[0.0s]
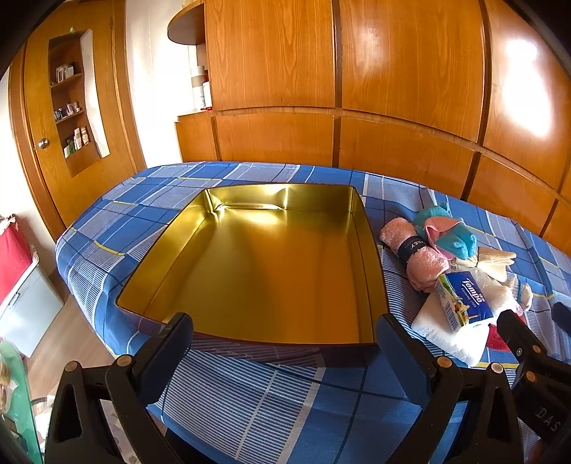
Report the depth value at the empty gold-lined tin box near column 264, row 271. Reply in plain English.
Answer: The depth is 27.8 centimeters.
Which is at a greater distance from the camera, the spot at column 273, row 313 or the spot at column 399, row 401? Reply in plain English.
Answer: Farther: the spot at column 273, row 313
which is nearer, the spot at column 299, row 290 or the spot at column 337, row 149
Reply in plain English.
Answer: The spot at column 299, row 290 sits closer.
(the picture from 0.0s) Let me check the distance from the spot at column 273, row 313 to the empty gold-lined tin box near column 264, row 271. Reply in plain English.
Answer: They're about 6.4 centimeters apart.
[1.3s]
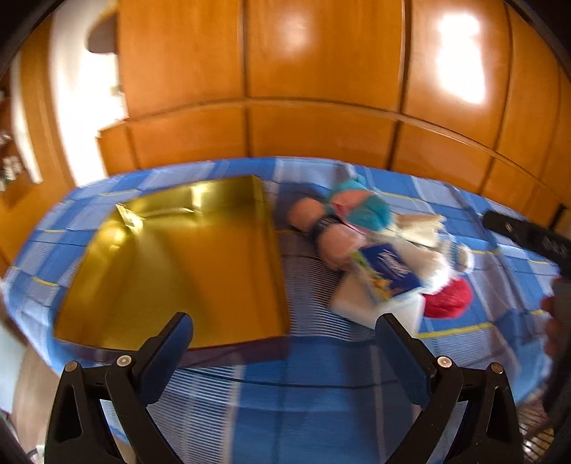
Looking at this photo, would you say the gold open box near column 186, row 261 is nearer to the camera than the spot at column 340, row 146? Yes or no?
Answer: yes
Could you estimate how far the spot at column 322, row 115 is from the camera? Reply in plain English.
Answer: Looks like 45.2 centimeters.
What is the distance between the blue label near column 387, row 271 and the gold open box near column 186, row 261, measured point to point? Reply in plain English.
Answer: Straight line: 24.7 centimeters.
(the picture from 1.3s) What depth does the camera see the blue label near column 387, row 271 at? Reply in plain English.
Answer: It's about 20.2 centimeters away.
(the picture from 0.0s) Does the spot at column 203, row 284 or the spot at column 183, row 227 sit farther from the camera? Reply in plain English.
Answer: The spot at column 183, row 227 lies farther out.
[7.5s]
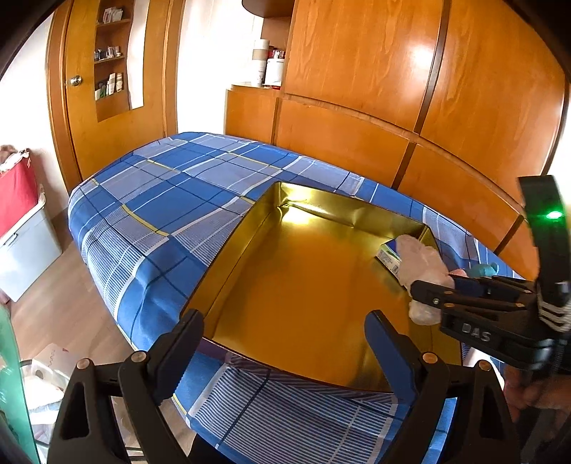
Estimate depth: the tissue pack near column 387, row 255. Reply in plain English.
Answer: It's 28.0 centimeters away.
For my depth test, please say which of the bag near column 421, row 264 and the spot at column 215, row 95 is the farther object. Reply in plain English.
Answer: It's the spot at column 215, row 95.
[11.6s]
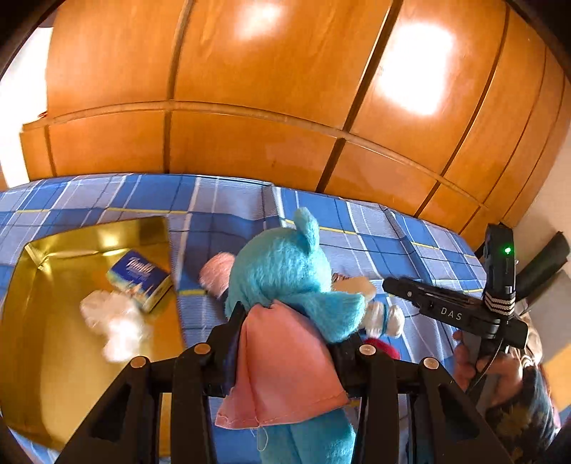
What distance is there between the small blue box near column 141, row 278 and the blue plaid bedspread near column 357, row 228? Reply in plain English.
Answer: About 41.7 centimeters apart.
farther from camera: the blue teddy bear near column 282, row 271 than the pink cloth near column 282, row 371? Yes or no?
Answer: yes
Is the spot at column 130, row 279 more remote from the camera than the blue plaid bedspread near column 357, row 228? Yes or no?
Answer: no
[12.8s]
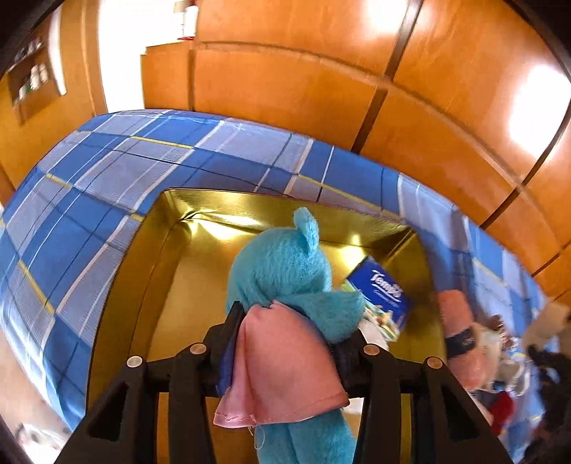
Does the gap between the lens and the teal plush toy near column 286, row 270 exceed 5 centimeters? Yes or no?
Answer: yes
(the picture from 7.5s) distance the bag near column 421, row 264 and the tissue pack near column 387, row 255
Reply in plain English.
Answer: ~10.8 centimeters
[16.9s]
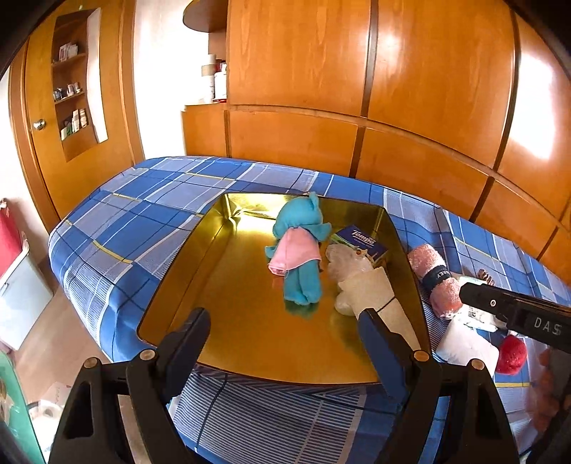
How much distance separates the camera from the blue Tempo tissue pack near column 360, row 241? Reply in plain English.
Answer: Estimated at 29.2 centimeters.
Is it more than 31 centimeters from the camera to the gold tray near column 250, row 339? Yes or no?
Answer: no
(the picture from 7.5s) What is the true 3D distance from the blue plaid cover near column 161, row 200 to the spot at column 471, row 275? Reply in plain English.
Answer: Roughly 61.4 centimeters.
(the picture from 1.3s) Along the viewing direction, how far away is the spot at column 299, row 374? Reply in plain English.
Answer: It's roughly 17.3 centimeters from the lens.
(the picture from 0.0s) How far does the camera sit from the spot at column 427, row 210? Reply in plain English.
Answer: Roughly 27.8 centimeters from the viewpoint.
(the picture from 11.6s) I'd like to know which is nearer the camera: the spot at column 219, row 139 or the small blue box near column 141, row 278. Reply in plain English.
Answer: The small blue box near column 141, row 278, it seems.
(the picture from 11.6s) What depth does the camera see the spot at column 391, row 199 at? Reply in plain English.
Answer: Somewhere near 59.3 centimeters.
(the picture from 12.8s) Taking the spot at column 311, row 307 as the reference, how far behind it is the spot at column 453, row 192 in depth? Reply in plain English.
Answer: The spot at column 453, row 192 is farther by 25.8 centimeters.
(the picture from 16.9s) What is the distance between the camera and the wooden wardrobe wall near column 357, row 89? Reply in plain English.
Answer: 38.7 centimeters or so.
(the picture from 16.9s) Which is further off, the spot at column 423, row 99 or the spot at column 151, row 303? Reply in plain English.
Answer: Probably the spot at column 423, row 99.
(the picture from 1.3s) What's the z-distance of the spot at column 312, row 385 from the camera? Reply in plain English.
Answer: Somewhere near 16.5 centimeters.
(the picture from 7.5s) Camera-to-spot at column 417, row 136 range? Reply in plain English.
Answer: Close to 40.4 centimeters.
